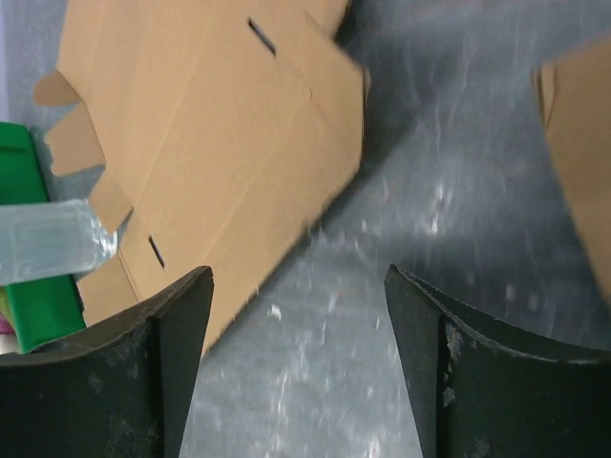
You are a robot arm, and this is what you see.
Relative to the jaws, the side-to-side position of the paper box at (210, 124) is 2.1 inches to the left.
In the gripper's forward direction, the gap from the tips to the paper box at (210, 124) measures 4.4 inches.
